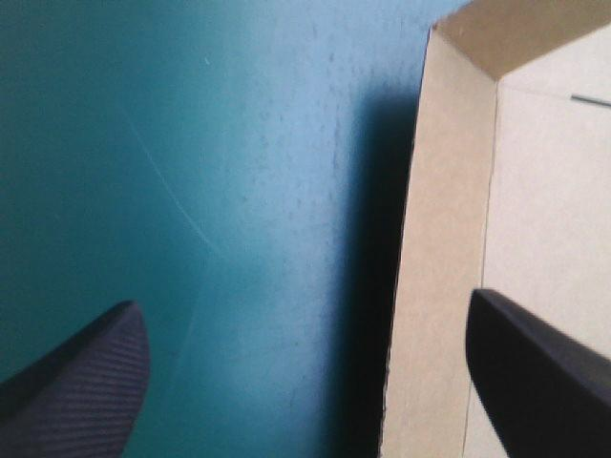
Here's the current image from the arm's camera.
Query: Tell me how far into the scene pixel x=347, y=122 sits, measured from the camera.
Result: 31.0 cm
Query: What depth would a depth sensor at the camera report for pixel x=71, y=269?
Result: 26.7 cm
Query: Quick check: how far is pixel x=305, y=377 from pixel x=71, y=269?
Result: 15.0 cm
Query: Less than 38 cm between the lens and pixel x=224, y=403? Return a boolean.
Result: true
Query: Of pixel x=256, y=182 and pixel x=565, y=80, which sits deeper in the scene?
Result: pixel x=565, y=80
Query: How far does the camera sit from pixel x=305, y=377?
Result: 28.7 cm
Query: Check whether the distance from the camera to pixel x=149, y=218 exceeds 55 cm. Return a boolean.
Result: false
